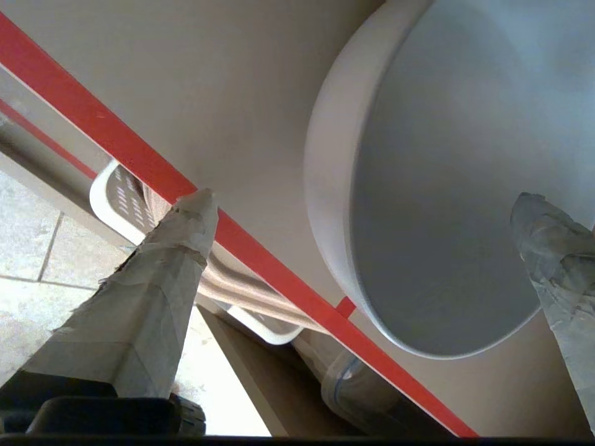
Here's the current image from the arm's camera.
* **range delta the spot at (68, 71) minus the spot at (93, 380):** 1.7 in.
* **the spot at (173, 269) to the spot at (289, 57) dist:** 3.1 in.
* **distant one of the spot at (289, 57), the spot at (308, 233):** The spot at (308, 233).
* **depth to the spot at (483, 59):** 5.3 in.
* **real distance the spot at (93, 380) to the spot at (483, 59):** 5.7 in.
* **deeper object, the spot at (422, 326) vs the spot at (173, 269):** The spot at (422, 326).
